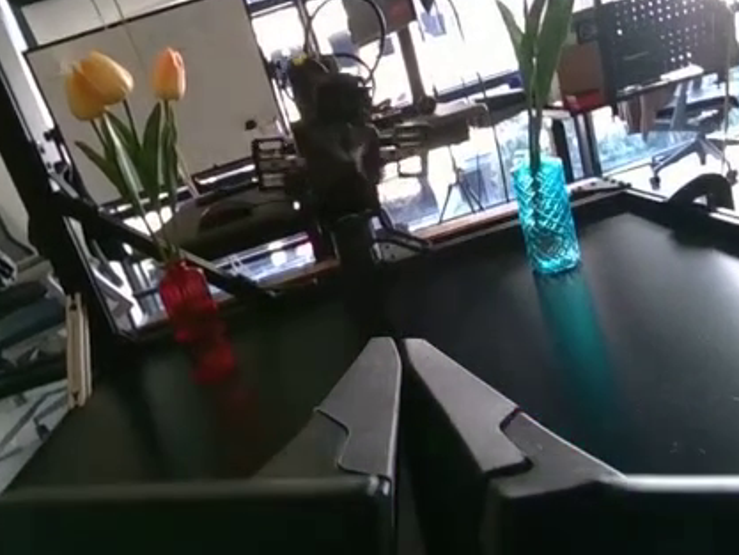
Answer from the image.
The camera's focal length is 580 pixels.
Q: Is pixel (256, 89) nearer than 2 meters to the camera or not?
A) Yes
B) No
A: B)
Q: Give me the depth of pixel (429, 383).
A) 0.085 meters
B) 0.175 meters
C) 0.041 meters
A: A)
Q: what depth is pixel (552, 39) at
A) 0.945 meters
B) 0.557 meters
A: B)
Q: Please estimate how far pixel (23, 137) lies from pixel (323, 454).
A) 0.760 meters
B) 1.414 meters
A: A)
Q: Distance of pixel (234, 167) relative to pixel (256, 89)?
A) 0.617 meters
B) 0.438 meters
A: B)
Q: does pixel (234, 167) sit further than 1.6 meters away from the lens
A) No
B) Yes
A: B)
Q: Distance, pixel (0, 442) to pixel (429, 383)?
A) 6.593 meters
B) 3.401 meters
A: B)
